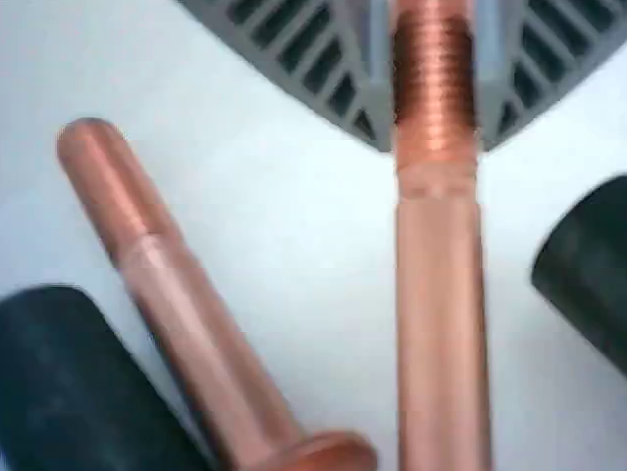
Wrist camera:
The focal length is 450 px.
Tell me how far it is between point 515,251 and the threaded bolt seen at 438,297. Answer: 7.9 centimetres
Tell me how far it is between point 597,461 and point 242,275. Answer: 16.9 centimetres
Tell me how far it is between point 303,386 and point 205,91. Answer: 11.2 centimetres
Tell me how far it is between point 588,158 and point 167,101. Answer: 12.1 centimetres
